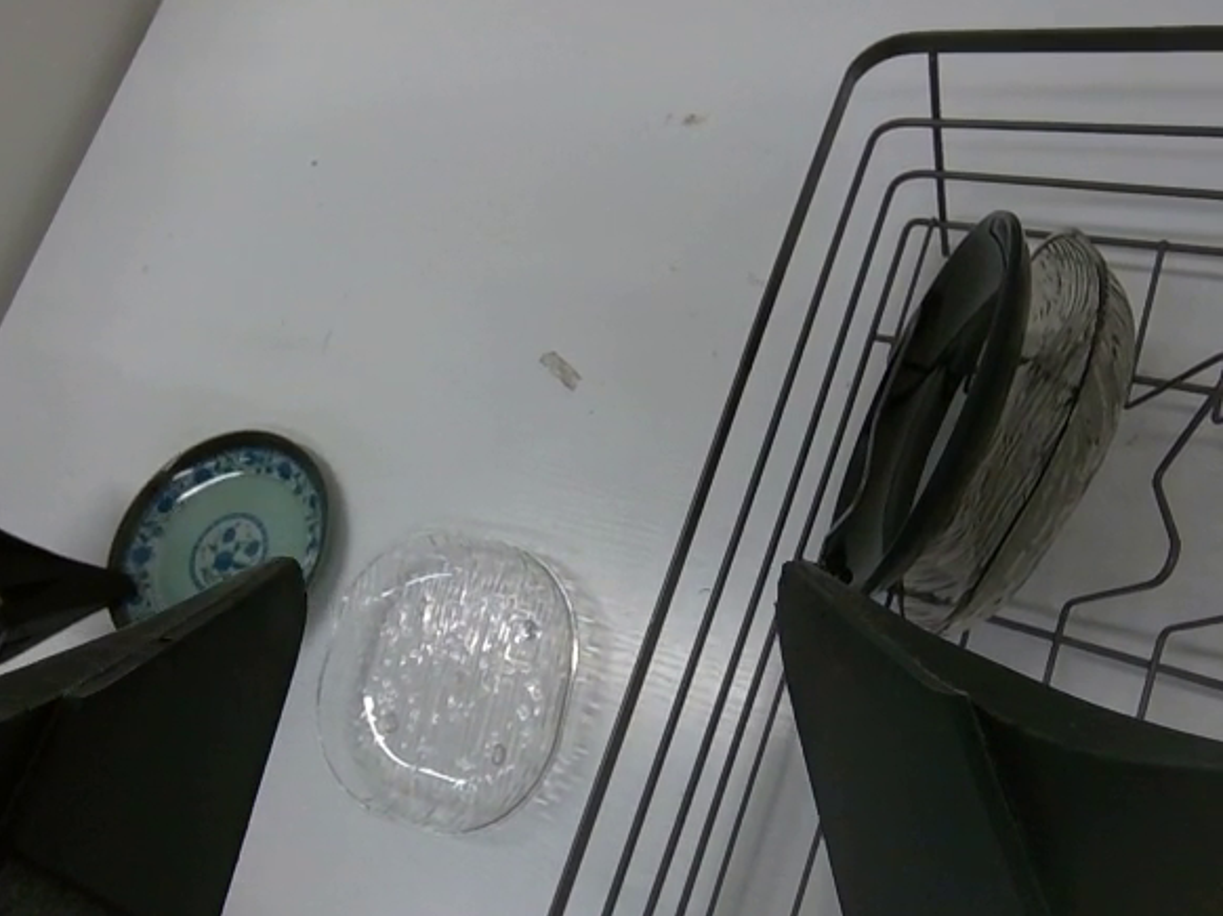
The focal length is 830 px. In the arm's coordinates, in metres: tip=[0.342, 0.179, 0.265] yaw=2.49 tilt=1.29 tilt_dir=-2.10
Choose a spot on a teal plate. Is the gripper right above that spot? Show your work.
Teal plate: pixel (240, 501)
Where the gripper would land: (788, 713)
Offset right in the image ≈ -0.318 m
Offset up in the image ≈ 0.138 m
Image right, in the arm's axes = (cos(yaw), sin(yaw)) = (cos(2.49), sin(2.49)) = (-0.795, 0.606)
Image up, in the arm's axes = (-sin(yaw), cos(yaw)) = (-0.606, -0.795)
Move = offset right × image right + offset up × image up = -0.318 × (-0.795, 0.606) + 0.138 × (-0.606, -0.795) = (0.169, -0.302) m
Goal = tip + move = (0.342, 0.179) + (0.169, -0.302) = (0.511, -0.123) m
Length of the move = √(0.169² + (-0.302)²) = 0.346 m
Lined up (within 0.02 m)? 0.346 ≥ 0.02, so no
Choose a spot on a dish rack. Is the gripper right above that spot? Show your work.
Dish rack: pixel (698, 877)
Where the gripper would land: (788, 713)
Offset right in the image ≈ -0.044 m
Offset up in the image ≈ -0.065 m
Image right, in the arm's axes = (cos(yaw), sin(yaw)) = (cos(2.49), sin(2.49)) = (-0.795, 0.606)
Image up, in the arm's axes = (-sin(yaw), cos(yaw)) = (-0.606, -0.795)
Move = offset right × image right + offset up × image up = -0.044 × (-0.795, 0.606) + (-0.065) × (-0.606, -0.795) = (0.074, 0.025) m
Goal = tip + move = (0.342, 0.179) + (0.074, 0.025) = (0.416, 0.204) m
Length of the move = √(0.074² + 0.025²) = 0.078 m
Lined up (within 0.02 m)? 0.078 ≥ 0.02, so no
